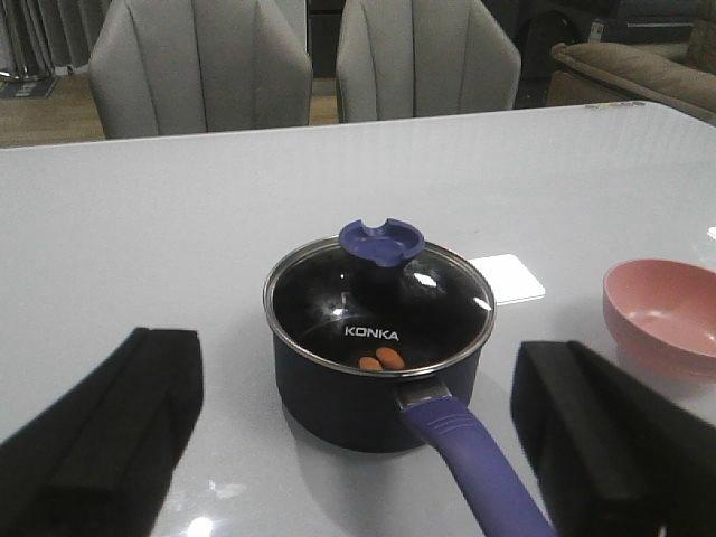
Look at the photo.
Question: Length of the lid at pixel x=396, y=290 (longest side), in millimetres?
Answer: 170 millimetres

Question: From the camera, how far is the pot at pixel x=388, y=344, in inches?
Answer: 13.8 inches

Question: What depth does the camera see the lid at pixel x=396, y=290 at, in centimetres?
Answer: 39.2 centimetres

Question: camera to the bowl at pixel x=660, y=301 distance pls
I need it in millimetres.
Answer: 510 millimetres

